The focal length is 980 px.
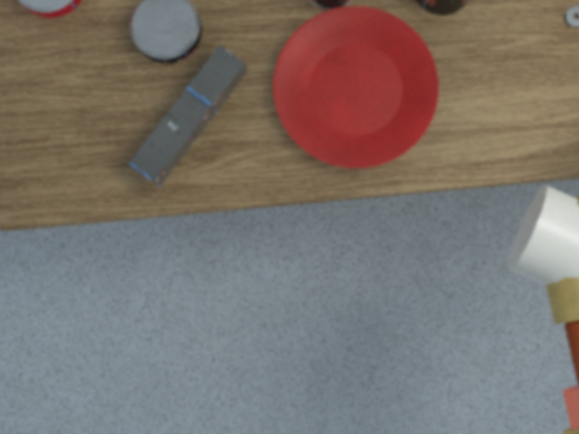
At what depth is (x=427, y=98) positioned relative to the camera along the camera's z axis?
1.187 meters

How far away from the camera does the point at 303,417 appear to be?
1821mm

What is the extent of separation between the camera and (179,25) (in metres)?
1.187

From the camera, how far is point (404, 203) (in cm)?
184.7

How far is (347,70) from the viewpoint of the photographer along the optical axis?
1.207 meters

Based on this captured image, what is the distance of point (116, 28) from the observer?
122.5cm

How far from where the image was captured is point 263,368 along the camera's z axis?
1.831 meters

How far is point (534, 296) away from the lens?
182.5 centimetres

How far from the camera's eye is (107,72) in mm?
1221
